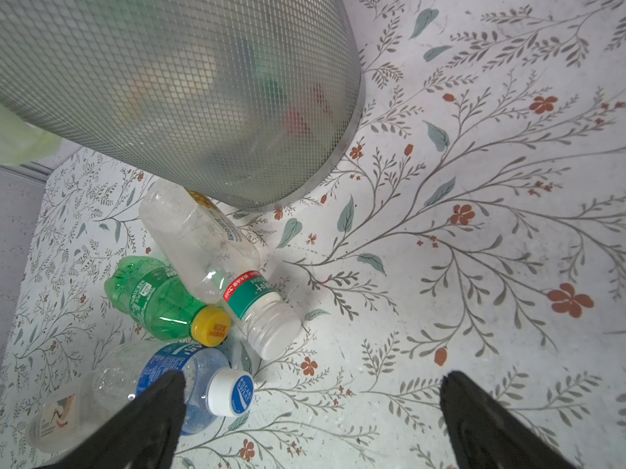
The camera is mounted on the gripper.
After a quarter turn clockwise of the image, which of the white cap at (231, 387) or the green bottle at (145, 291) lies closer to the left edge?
the white cap
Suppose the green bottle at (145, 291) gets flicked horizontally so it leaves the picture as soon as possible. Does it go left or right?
left
